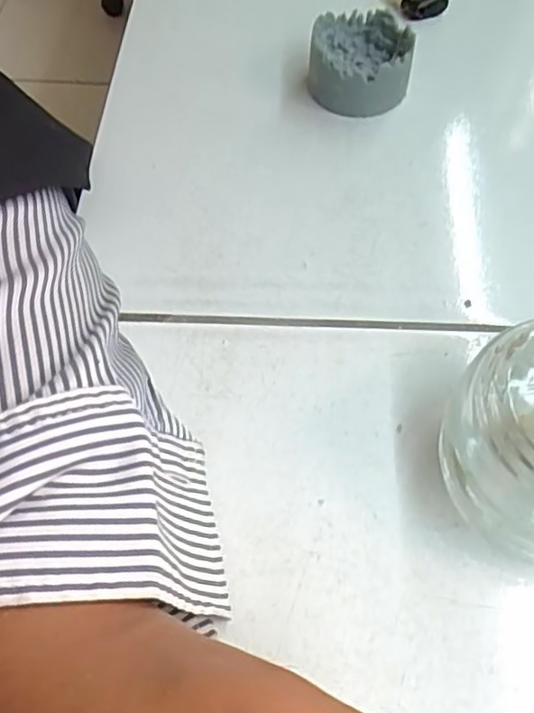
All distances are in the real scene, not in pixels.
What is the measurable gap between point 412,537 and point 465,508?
2.1 centimetres

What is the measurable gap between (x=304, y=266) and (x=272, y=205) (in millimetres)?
37

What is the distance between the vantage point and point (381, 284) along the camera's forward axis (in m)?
0.263

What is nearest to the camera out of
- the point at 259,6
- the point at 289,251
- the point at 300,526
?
the point at 300,526

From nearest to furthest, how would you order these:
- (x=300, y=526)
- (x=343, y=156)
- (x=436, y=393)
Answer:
(x=300, y=526)
(x=436, y=393)
(x=343, y=156)

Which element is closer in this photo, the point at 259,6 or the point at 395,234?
the point at 395,234

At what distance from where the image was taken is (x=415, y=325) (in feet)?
0.820

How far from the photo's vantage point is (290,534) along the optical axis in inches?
8.14

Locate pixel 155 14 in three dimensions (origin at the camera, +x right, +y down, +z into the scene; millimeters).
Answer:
(-113, -345, 635)

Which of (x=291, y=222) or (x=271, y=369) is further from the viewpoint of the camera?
(x=291, y=222)

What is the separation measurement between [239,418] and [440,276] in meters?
0.106

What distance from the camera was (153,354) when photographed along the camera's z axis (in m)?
0.245

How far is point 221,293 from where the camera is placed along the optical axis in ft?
0.852

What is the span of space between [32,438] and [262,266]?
143 millimetres

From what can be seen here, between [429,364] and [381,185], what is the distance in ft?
0.311

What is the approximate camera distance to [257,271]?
265mm

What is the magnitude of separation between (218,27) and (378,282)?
0.423 meters

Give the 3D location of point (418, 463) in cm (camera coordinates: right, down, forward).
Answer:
(5.4, 3.8, 22.1)

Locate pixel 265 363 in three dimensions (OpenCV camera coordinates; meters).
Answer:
(-0.001, 0.003, 0.243)

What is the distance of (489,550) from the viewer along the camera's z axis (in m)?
0.203

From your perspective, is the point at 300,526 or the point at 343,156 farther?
the point at 343,156

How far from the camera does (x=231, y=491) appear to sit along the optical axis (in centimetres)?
21.5

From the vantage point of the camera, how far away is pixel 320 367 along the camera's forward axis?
0.242 meters
